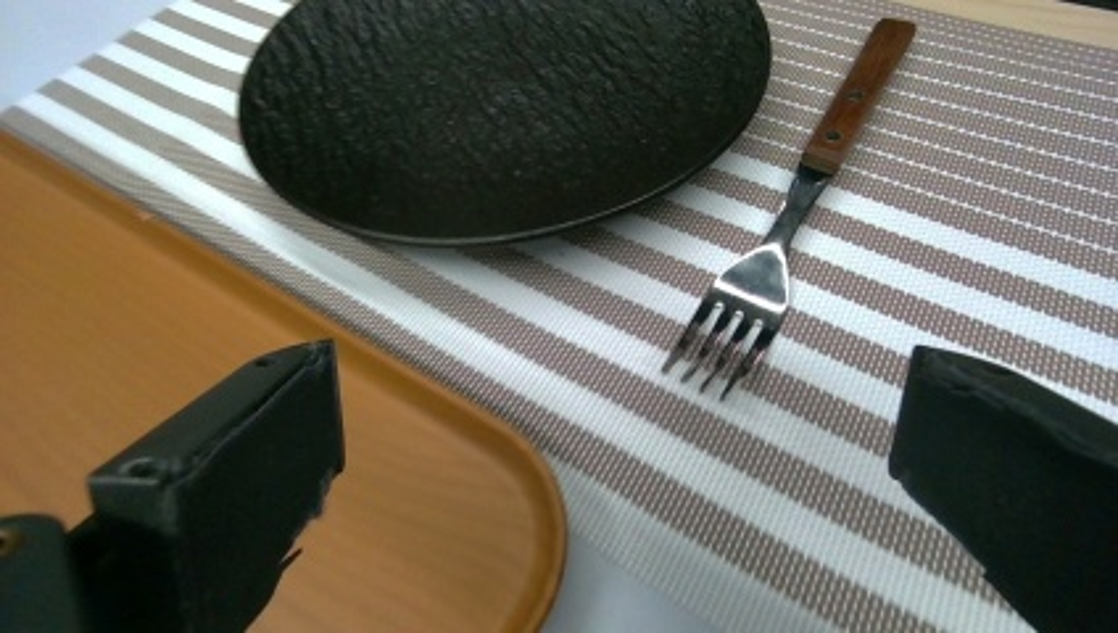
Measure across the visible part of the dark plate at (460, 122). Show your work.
Real span ≈ 18.7 cm
Edges: (241, 122), (747, 122)
Span in the image = 747 - 241 = 506 px
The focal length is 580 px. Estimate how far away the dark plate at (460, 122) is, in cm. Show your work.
Distance = focal length · real span / span in the image = 580 · 18.7 / 506 = 21.4 cm
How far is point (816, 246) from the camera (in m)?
0.191
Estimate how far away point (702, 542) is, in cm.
14.6
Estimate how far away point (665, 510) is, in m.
0.150
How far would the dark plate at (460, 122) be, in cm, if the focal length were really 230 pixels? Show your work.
Distance = focal length · real span / span in the image = 230 · 18.7 / 506 = 8.5 cm
